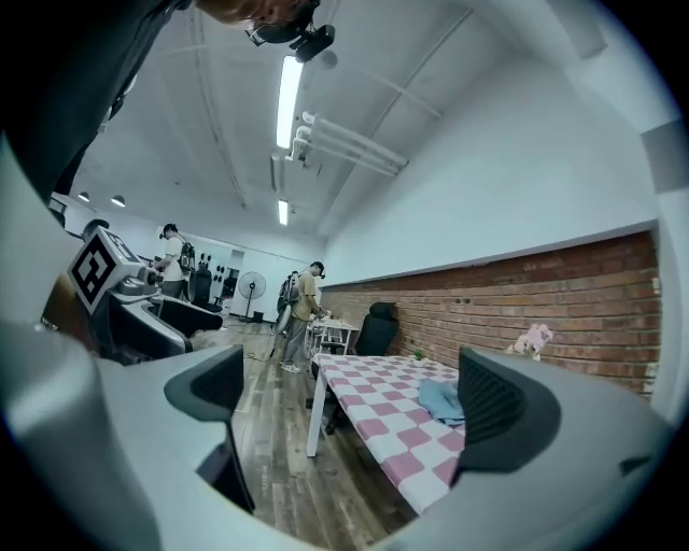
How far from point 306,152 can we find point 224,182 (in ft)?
9.412

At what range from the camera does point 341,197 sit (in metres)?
3.140

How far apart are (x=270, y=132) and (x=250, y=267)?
3636 mm

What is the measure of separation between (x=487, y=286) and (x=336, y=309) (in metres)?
2.845

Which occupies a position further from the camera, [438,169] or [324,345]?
[324,345]

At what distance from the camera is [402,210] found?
5.327 feet

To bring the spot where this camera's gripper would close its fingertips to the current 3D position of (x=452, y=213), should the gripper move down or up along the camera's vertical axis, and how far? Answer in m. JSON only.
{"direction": "up", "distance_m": 0.471}

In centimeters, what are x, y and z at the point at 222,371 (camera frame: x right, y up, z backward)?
(-6.5, -5.2, -6.5)

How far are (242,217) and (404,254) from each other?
4.975 metres

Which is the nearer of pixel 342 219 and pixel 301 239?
pixel 342 219

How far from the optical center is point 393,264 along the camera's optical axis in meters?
1.579

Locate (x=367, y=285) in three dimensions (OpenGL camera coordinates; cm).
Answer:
(31.1, -19.5, -229.6)

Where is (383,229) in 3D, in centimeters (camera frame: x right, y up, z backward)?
(46.4, 52.1, -192.2)

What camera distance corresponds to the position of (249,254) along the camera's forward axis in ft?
14.604

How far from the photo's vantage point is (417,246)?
4.260 ft

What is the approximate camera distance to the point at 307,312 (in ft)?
6.961

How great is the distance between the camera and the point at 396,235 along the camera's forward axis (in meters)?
1.635

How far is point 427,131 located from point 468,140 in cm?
75.1

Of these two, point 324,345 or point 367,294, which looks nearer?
point 324,345

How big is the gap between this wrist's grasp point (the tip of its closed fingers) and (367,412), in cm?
47.0

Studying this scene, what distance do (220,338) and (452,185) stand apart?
379.5 cm

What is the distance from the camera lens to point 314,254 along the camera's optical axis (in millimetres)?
5121

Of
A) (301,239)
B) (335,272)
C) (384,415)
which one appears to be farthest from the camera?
(301,239)

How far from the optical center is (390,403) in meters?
0.458

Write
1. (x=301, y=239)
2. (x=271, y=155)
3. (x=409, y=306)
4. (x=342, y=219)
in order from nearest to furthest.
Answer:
1. (x=409, y=306)
2. (x=271, y=155)
3. (x=342, y=219)
4. (x=301, y=239)

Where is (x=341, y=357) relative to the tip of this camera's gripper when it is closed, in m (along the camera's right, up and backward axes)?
(-0.018, -0.456, -0.788)

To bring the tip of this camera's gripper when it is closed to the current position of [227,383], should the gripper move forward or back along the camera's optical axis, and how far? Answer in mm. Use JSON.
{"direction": "back", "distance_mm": 38}
